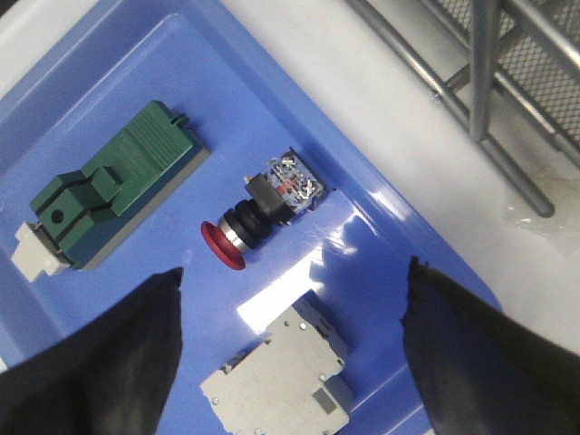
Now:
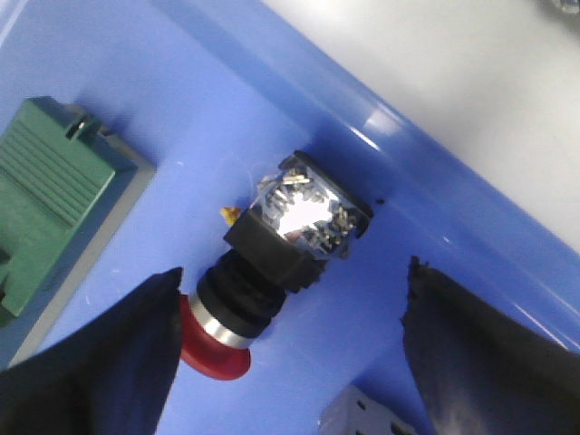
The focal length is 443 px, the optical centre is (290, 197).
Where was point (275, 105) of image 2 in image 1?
[285, 127]
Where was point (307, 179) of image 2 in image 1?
[294, 163]
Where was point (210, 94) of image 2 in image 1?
[250, 115]
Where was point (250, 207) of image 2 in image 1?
[261, 173]
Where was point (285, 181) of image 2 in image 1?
[282, 162]
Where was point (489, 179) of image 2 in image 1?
[396, 186]
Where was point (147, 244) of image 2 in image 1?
[195, 195]
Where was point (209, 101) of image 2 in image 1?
[249, 119]
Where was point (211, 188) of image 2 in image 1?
[240, 168]
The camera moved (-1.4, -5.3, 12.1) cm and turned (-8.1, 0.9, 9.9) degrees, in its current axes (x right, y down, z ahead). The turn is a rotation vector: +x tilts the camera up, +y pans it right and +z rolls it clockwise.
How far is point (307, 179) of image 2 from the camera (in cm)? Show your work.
In image 1: (294, 163)
Lens distortion: small
With the camera's turn undone = (294, 163) rotated by (8.1, -0.9, -9.9) degrees = (276, 100)
Disparity in y = 100 - 179 = -79 px
Pixels from centre = 100 - 197 = -97 px
Depth = (focal length * move down - pixels from centre * move ahead) / disparity = (443 * (-5.3) - (-97) * 12.1) / (-79) = (-2347.9 - (-1173.7)) / (-79) = -1174.2 / (-79) = 14.9 cm
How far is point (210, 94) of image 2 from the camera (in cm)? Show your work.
In image 1: (250, 115)
Lens distortion: small
With the camera's turn undone = (250, 115) rotated by (8.1, -0.9, -9.9) degrees = (222, 57)
Disparity in y = 57 - 94 = -37 px
Pixels from centre = 57 - 197 = -140 px
Depth = (focal length * move down - pixels from centre * move ahead) / disparity = (443 * (-5.3) - (-140) * 12.1) / (-37) = (-2347.9 - (-1694)) / (-37) = -653.9 / (-37) = 17.7 cm
